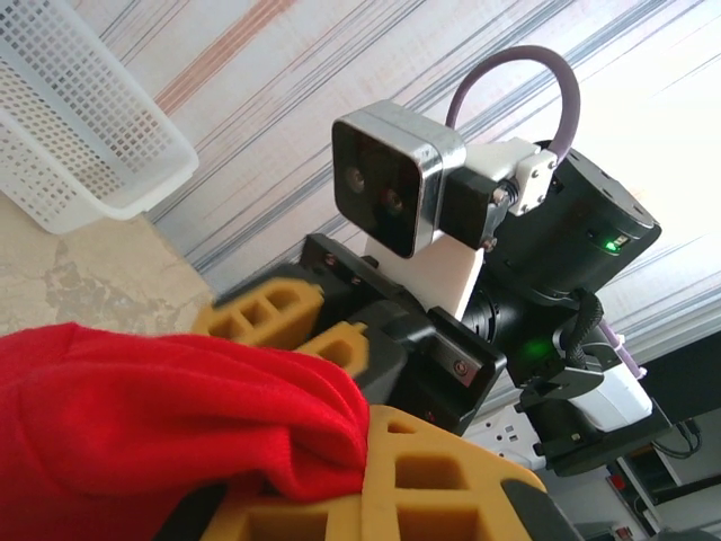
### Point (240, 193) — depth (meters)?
0.705 meters

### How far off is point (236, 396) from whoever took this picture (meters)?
0.061 meters

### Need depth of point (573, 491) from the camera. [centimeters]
281.1 centimeters

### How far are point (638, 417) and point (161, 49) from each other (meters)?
0.741 meters

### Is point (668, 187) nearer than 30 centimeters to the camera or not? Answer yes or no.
no

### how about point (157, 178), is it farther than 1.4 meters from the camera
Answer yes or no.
no

